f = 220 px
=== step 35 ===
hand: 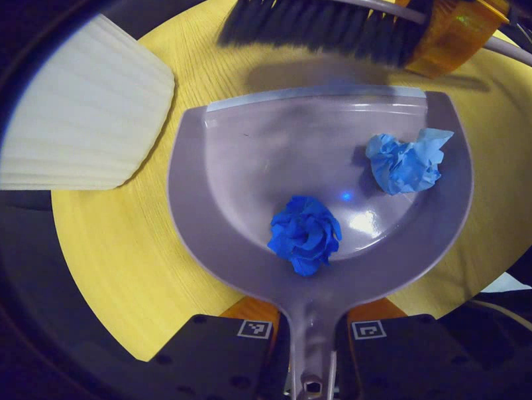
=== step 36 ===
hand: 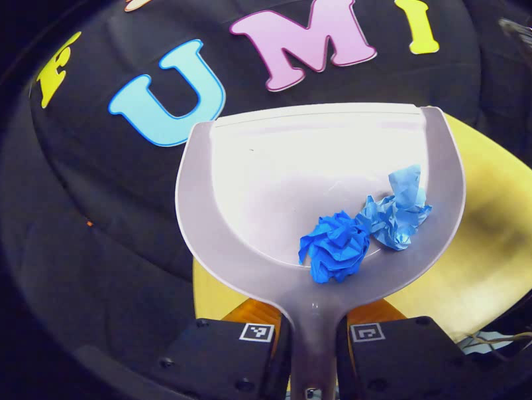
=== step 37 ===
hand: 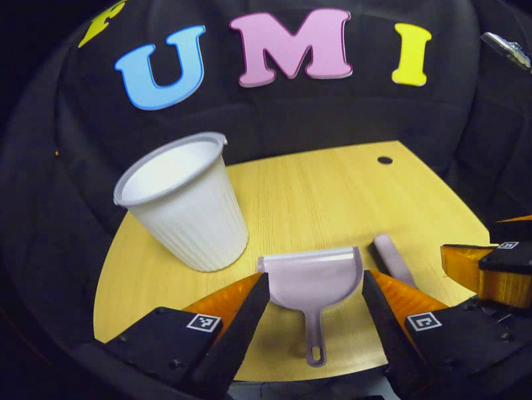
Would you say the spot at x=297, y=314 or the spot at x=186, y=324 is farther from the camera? The spot at x=297, y=314
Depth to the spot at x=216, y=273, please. 32 cm
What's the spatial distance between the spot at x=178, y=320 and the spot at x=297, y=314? 20 cm
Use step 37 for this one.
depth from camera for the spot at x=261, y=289 13 cm
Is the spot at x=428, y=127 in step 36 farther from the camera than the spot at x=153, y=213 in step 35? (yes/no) No
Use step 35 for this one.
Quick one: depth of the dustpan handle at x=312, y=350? 9 cm
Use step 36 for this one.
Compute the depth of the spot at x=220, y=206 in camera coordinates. 16 cm
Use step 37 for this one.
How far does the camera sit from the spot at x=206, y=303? 10 cm
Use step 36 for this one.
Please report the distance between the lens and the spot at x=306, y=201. 15 cm
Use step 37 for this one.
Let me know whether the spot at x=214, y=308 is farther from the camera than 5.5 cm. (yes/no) Yes
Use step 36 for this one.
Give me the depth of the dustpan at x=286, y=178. 15 cm
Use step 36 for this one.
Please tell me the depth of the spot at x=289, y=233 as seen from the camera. 15 cm
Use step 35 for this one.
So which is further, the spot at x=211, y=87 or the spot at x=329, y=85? The spot at x=211, y=87
